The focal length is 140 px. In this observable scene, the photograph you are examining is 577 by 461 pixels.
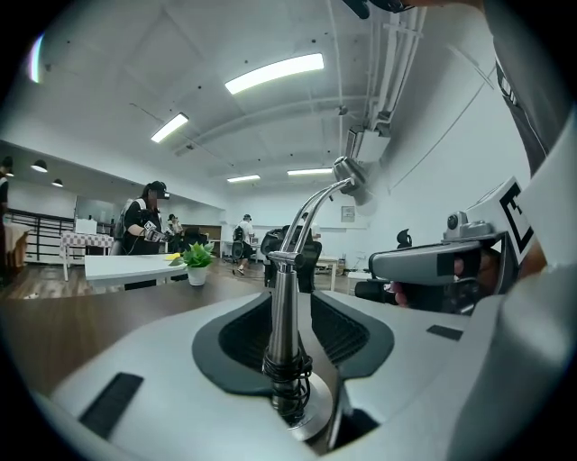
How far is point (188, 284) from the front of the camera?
59.6cm

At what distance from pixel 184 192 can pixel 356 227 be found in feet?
19.22

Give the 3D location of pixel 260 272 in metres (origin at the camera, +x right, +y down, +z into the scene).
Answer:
(-0.830, 1.209, 3.614)

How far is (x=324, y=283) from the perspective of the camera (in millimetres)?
3193

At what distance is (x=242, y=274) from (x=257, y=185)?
11.336 ft

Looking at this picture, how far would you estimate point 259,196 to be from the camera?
16.943 ft

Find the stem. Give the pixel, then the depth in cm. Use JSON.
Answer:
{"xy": [281, 306], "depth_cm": 12.9}

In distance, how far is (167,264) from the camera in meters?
0.81

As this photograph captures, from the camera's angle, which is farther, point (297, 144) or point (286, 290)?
point (297, 144)

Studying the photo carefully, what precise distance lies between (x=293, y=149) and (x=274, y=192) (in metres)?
1.92

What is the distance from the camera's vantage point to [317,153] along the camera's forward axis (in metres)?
3.50

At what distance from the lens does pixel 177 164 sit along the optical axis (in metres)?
3.23

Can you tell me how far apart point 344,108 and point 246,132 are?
7.658 feet

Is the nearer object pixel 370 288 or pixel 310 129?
pixel 370 288

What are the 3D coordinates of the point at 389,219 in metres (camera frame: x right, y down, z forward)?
(2.171, -0.211, 2.603)

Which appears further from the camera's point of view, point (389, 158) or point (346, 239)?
point (346, 239)

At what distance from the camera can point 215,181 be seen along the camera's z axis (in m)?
4.79

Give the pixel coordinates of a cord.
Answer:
(288, 374)

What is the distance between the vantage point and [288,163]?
4.02 meters
